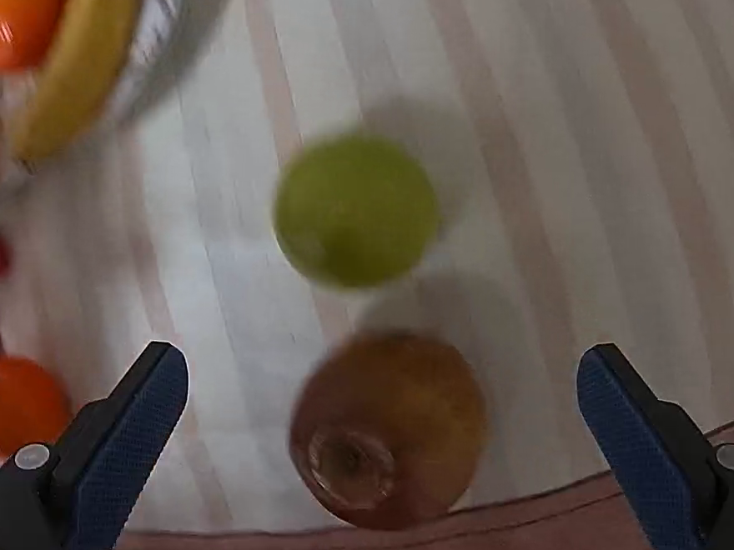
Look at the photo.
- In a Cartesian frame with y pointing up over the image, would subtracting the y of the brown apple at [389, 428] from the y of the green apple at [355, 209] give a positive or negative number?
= positive
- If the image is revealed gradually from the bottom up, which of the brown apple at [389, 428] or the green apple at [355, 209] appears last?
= the green apple
